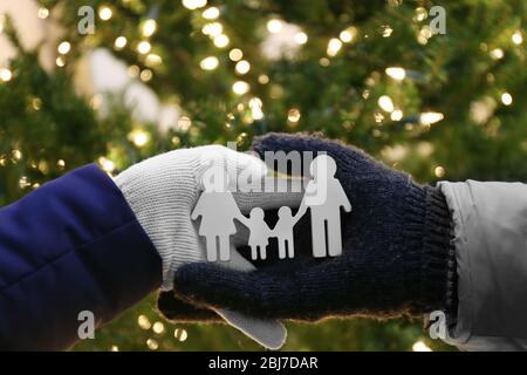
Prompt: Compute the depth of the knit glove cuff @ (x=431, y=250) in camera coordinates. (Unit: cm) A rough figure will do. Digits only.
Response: 77

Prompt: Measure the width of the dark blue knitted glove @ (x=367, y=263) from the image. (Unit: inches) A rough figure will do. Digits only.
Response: 5

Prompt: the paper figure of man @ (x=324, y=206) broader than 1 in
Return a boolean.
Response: true

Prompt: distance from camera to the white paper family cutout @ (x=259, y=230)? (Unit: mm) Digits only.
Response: 804

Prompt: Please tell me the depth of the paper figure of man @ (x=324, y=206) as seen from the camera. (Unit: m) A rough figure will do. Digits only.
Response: 0.80

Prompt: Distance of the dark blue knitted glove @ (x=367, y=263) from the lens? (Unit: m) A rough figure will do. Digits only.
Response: 0.78

